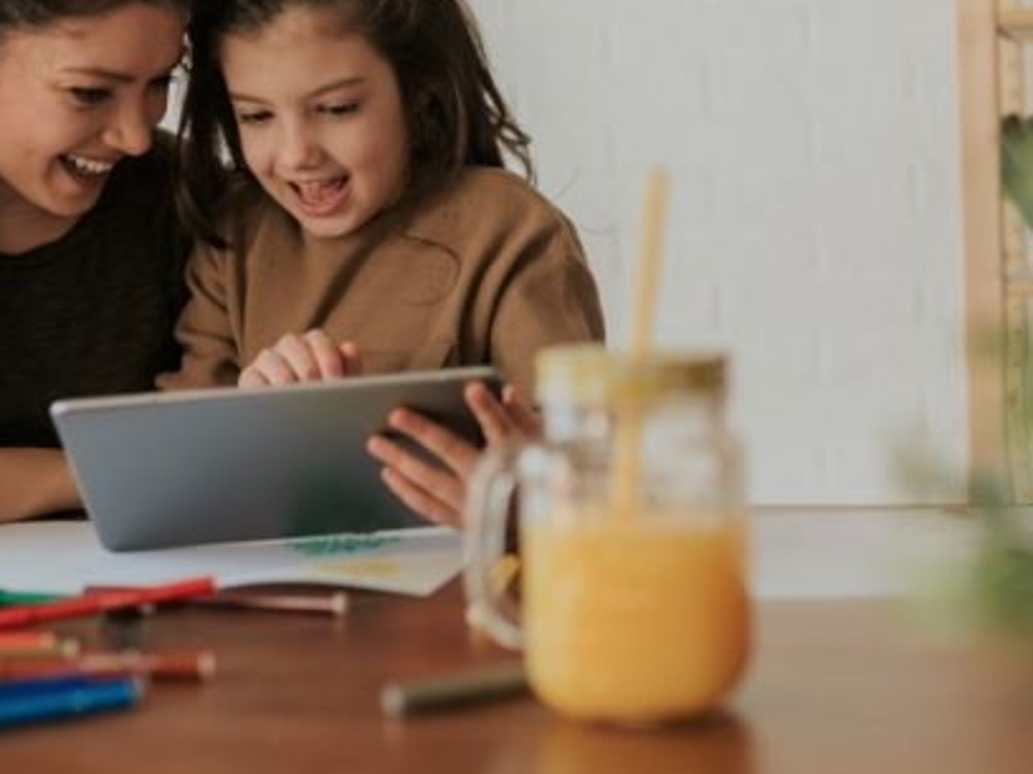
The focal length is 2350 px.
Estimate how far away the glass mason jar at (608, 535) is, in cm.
83.3
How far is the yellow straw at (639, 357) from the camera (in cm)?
82.1
